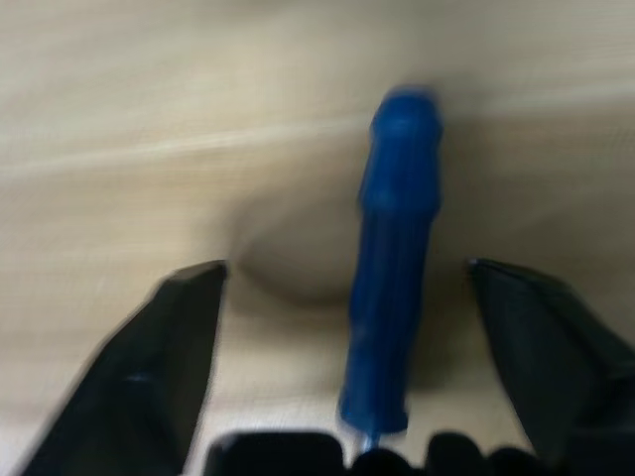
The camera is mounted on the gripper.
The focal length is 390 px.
Prompt: Depth check: is the surface at (404, 402) in front of the surface at (595, 342) from the camera's point of view?
A) No
B) Yes
Response: A) No

Prompt: In three-dimensional space, how far apart are the surface at (595, 342) and the surface at (570, 294) (cm)?
Response: 1.2 centimetres

Prompt: The surface at (565, 309) — depth?
A) 6.9 centimetres
B) 12.6 centimetres
Response: A) 6.9 centimetres

Prompt: Could you estimate how far the surface at (104, 372) is from the camera?
A) 3.7 centimetres
B) 6.3 centimetres
C) 10.8 centimetres
Response: B) 6.3 centimetres

